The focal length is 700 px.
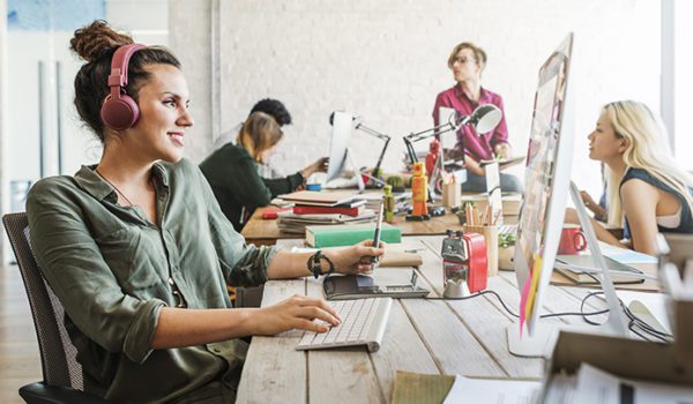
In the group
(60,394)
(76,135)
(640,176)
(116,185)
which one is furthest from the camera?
(76,135)

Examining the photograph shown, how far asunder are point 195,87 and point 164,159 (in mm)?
5007

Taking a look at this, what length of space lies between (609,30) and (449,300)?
19.1 ft

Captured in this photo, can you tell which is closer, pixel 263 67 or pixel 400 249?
pixel 400 249

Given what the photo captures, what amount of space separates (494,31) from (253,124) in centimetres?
322

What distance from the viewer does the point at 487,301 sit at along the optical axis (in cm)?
143

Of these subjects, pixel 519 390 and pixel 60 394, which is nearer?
pixel 519 390

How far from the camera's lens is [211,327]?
48.2 inches

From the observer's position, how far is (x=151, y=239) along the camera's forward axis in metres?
1.42

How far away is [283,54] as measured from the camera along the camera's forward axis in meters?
6.33

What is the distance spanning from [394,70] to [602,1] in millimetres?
2073

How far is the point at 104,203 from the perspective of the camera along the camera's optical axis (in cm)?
135

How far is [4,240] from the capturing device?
19.1 feet

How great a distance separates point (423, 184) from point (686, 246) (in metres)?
2.29

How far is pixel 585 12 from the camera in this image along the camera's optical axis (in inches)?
256

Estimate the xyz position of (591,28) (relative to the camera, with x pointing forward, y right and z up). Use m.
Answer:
(6.51, 2.29, 1.62)

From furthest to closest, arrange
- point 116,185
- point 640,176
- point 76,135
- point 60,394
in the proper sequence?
point 76,135 > point 640,176 > point 116,185 > point 60,394

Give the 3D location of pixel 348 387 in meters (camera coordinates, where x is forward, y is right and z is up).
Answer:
(0.96, 0.00, -0.26)

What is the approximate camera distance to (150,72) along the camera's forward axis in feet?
4.85

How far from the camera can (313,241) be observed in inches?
79.8

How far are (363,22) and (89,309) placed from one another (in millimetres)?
5520

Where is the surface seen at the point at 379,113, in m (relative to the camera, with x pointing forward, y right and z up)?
(6.39, 0.30, 0.81)

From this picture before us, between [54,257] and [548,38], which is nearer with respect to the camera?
[54,257]
